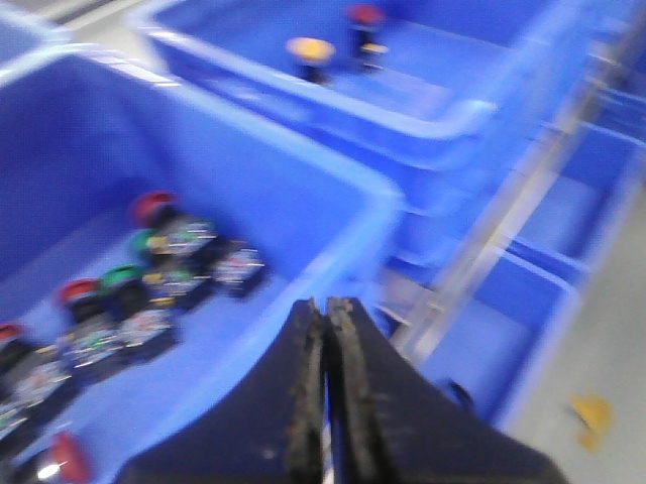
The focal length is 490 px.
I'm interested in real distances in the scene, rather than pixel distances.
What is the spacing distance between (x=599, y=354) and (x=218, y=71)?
45.02 inches

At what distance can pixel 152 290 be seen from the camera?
40.3 centimetres

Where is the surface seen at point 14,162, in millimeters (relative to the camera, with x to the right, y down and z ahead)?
(-252, -46, 408)

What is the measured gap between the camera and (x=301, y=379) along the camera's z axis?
8.5cm

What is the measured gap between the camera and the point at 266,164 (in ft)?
1.077

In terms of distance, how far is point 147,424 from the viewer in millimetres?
355

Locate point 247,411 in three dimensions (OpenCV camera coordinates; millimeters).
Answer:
(-11, 29, 74)

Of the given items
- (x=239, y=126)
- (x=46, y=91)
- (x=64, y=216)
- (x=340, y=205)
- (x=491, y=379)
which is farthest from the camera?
(x=491, y=379)

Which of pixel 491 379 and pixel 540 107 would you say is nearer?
pixel 540 107

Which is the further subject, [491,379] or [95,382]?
[491,379]

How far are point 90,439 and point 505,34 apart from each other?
2.123ft

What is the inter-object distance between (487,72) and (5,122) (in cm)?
53.6

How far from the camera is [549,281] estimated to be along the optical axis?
0.845 meters

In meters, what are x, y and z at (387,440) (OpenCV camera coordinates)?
(0.008, 0.028, 0.064)

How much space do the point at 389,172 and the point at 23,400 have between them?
0.988 ft

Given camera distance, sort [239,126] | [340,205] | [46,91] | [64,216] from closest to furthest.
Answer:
[340,205]
[239,126]
[46,91]
[64,216]

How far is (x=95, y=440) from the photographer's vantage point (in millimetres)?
352

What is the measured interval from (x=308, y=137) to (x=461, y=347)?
2.220 feet

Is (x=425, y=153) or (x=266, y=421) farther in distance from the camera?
(x=425, y=153)

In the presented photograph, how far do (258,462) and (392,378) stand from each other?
3.2cm

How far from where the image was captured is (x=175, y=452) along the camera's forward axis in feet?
0.202

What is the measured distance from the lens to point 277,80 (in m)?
0.357

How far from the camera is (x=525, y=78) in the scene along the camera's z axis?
36.8 cm
